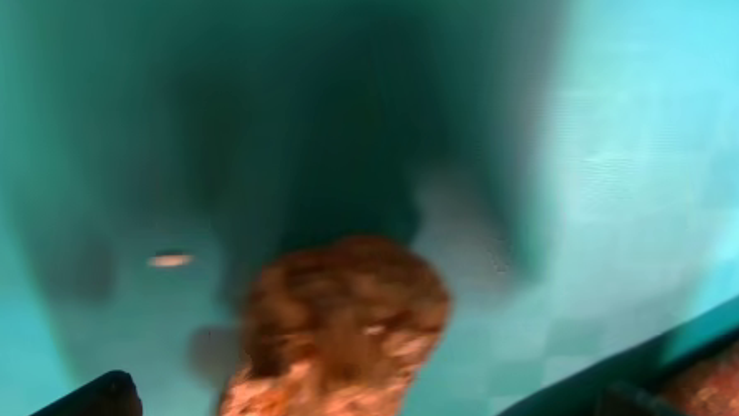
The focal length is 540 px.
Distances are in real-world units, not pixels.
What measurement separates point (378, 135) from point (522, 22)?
3.0 cm

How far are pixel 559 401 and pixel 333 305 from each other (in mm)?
70

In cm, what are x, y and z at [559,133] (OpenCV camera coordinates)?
(3.3, -1.3, 9.4)

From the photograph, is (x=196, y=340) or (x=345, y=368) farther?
(x=196, y=340)

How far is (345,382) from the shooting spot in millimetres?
94

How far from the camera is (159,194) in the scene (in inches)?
3.98

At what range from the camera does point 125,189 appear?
0.330 ft

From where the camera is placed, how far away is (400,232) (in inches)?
4.15

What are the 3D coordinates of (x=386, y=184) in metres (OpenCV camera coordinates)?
(0.003, -0.004, 0.100)

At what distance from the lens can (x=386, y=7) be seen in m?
0.084

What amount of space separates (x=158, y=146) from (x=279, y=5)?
0.034 metres

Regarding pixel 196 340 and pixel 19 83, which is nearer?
pixel 19 83

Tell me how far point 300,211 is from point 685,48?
0.071 meters

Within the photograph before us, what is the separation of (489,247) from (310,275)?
0.036 m

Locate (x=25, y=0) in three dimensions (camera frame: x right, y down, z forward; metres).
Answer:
(-0.054, -0.032, 0.084)

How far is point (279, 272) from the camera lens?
100 millimetres

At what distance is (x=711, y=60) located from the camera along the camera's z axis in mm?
88

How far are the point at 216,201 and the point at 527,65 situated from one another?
6.1 cm

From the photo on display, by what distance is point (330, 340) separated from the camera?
9.2cm

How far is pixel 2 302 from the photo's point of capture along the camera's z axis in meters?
0.115

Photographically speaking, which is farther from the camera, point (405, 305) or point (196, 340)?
point (196, 340)
